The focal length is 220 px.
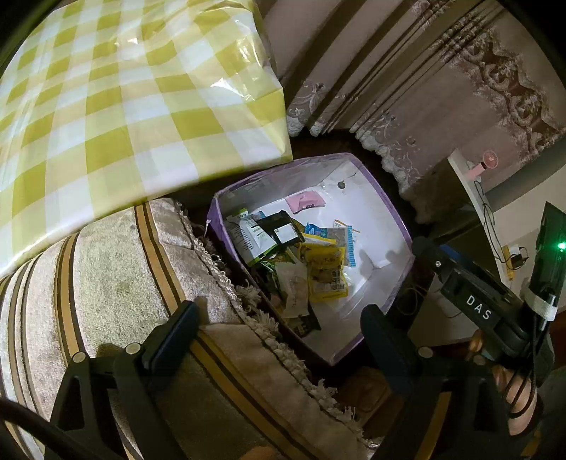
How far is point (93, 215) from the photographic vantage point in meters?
0.142

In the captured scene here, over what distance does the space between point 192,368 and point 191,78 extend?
1.204 feet

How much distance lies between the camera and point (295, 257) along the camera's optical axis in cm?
35.2

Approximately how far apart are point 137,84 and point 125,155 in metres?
0.153

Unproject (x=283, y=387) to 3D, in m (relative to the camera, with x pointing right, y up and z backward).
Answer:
(0.002, -0.075, -0.095)

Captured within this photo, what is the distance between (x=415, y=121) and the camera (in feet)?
3.597

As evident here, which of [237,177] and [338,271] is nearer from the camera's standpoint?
[237,177]

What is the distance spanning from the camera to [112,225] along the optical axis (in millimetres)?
132

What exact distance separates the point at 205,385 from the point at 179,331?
0.090 ft

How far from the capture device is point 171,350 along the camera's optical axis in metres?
0.073

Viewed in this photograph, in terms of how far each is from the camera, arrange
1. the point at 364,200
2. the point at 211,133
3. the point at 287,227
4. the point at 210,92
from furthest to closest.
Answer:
the point at 364,200 > the point at 287,227 > the point at 210,92 > the point at 211,133

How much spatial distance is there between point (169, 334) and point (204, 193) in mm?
196

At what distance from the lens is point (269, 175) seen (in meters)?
0.285

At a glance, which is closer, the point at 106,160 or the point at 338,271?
the point at 106,160

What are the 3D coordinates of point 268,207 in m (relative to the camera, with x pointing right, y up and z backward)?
(-0.019, 0.064, -0.387)

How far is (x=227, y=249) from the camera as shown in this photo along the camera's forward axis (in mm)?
214

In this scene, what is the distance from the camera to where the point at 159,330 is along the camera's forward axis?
0.078 meters
